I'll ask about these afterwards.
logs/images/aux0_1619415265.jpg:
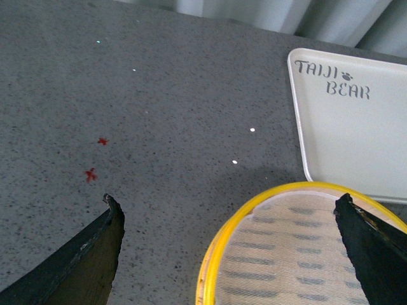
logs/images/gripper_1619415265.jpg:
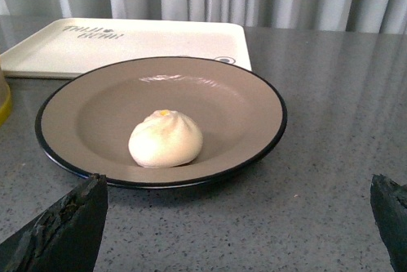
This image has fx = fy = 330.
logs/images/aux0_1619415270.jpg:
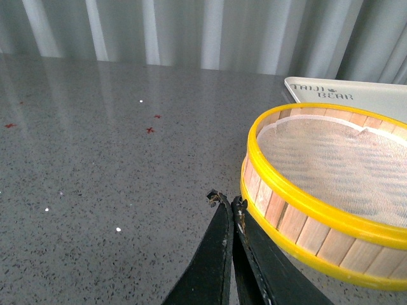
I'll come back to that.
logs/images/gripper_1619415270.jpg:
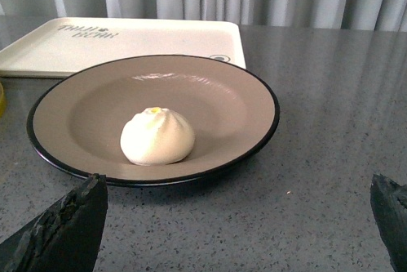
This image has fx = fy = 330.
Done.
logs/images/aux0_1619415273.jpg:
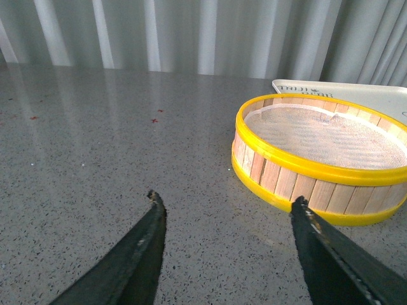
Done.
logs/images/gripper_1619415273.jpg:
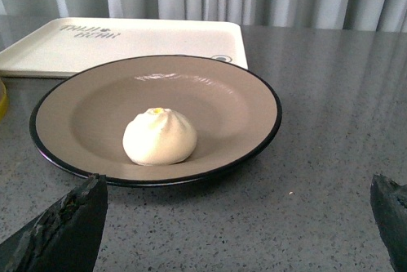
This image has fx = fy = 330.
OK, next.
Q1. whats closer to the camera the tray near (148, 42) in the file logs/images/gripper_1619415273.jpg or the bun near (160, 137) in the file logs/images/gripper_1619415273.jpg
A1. bun

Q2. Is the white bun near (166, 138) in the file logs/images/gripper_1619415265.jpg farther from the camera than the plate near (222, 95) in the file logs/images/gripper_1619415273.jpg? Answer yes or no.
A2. no

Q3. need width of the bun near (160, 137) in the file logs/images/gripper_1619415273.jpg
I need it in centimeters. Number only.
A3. 5.7

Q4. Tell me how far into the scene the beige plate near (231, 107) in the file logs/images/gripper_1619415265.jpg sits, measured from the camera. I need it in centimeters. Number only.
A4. 34.7

